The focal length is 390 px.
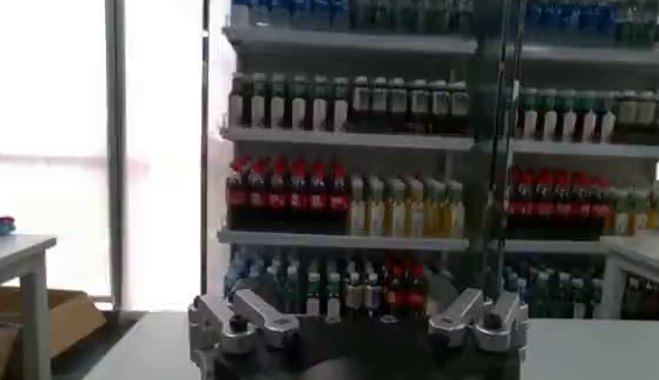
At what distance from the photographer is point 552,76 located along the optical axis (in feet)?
5.181

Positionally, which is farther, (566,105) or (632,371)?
(566,105)

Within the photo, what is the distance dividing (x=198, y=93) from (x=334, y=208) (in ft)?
3.353

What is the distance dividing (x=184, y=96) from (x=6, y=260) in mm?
1249

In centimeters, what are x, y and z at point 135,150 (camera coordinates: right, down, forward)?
(-96.9, -19.5, 191.3)

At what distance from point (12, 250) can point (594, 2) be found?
1.932 m

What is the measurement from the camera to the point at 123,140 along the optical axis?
188.5cm

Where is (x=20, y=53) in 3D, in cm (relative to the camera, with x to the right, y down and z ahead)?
(-149.6, -66.2, 184.2)

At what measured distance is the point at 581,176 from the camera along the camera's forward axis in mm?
1491

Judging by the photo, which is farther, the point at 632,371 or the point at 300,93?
the point at 300,93

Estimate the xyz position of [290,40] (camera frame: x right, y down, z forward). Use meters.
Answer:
(-0.134, -0.512, 1.307)

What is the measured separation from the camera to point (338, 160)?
163.5 centimetres

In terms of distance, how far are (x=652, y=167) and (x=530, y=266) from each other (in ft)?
2.756

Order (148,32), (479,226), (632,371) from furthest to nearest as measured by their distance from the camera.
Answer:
(148,32) → (479,226) → (632,371)

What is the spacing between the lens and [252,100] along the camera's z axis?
4.339 feet

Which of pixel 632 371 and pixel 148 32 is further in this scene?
pixel 148 32

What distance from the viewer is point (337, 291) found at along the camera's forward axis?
136.8 cm

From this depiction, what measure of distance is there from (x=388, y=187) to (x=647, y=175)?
1307 millimetres

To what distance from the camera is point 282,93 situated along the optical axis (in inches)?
52.58

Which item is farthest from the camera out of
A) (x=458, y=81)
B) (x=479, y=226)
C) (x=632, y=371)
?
(x=458, y=81)

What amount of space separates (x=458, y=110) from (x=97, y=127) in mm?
1699

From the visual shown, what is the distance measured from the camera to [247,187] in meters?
1.332

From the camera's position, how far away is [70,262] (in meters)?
1.970
